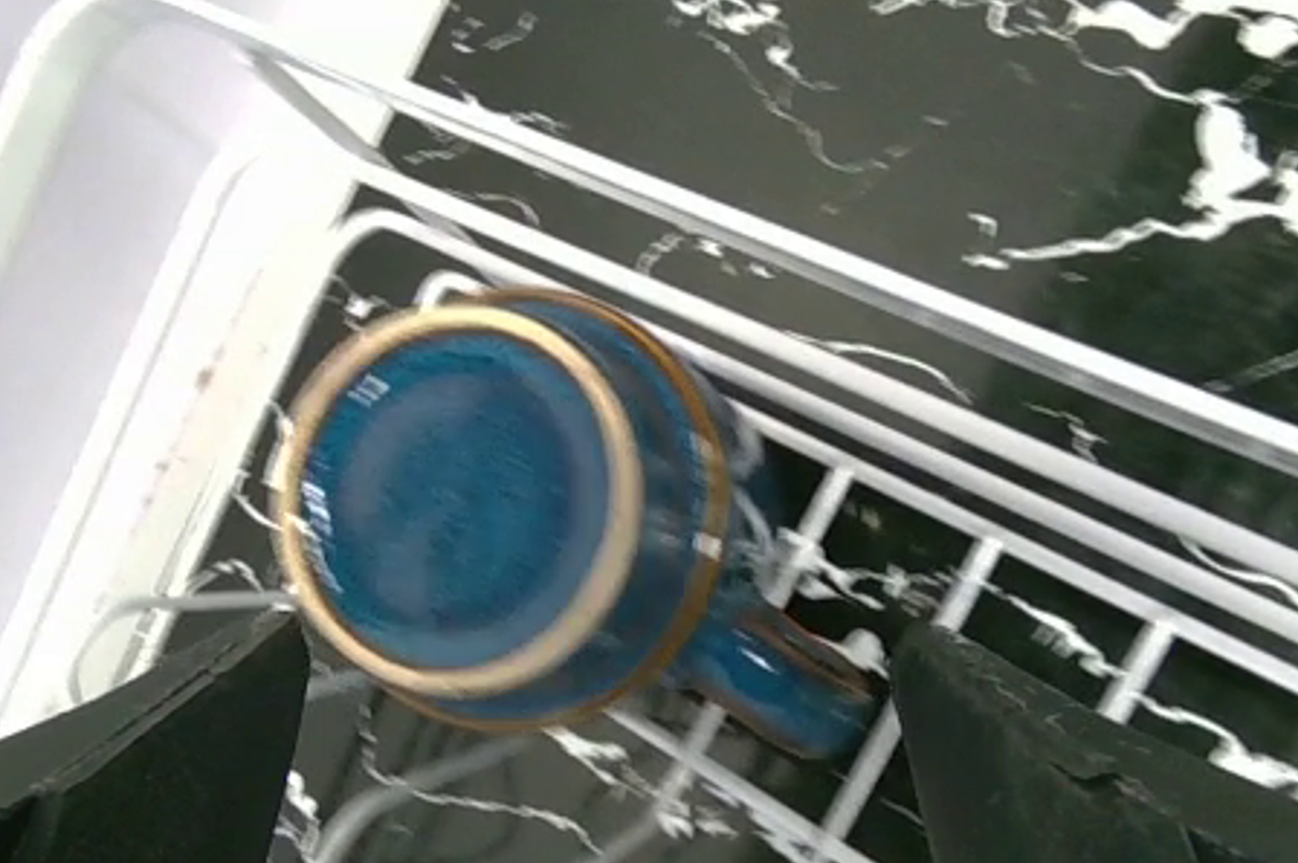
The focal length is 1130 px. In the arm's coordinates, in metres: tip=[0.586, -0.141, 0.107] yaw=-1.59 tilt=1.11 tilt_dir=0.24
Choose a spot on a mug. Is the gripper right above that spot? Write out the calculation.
Mug: pixel (528, 505)
Where the gripper would land: (604, 661)
Error right in the image: about -0.003 m
Error up in the image: about 0.019 m
Image right, in the arm's axes = (cos(yaw), sin(yaw)) = (cos(-1.59), sin(-1.59)) = (-0.019, -1.000)
Image up, in the arm's axes = (-sin(yaw), cos(yaw)) = (1.000, -0.019)
Move = error right * image right + error up * image up = -0.003 * (-0.019, -1.000) + 0.019 * (1.000, -0.019) = (0.019, 0.003) m
New position = tip + move = (0.586, -0.141) + (0.019, 0.003) = (0.605, -0.138) m
Distance to move = sqrt(0.019^2 + 0.003^2) = 0.019 m
Lined up (within 0.02 m)? 0.019 < 0.02, so yes
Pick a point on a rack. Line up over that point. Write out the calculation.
Rack: pixel (1035, 505)
Where the gripper would land: (604, 661)
Error right in the image: about 0.045 m
Error up in the image: about 0.033 m
Image right, in the arm's axes = (cos(yaw), sin(yaw)) = (cos(-1.59), sin(-1.59)) = (-0.019, -1.000)
Image up, in the arm's axes = (-sin(yaw), cos(yaw)) = (1.000, -0.019)
Move = error right * image right + error up * image up = 0.045 * (-0.019, -1.000) + 0.033 * (1.000, -0.019) = (0.032, -0.046) m
New position = tip + move = (0.586, -0.141) + (0.032, -0.046) = (0.618, -0.187) m
Distance to move = sqrt(0.032^2 + (-0.046)^2) = 0.056 m
Lined up before moving (within 0.02 m)? 0.056 >= 0.02, so no
